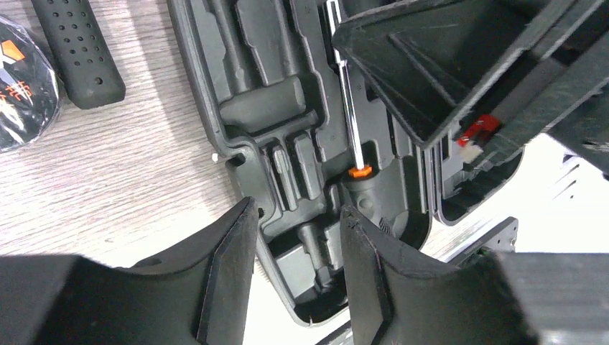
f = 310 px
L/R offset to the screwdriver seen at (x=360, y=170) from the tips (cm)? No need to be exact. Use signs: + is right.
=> +4
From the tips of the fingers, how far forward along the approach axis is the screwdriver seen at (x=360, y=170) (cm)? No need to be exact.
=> 5
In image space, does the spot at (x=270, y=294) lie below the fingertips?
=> Yep.
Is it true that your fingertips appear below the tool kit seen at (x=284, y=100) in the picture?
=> Yep.
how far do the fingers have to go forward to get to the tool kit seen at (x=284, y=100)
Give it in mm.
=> 64
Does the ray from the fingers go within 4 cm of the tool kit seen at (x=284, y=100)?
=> Yep.
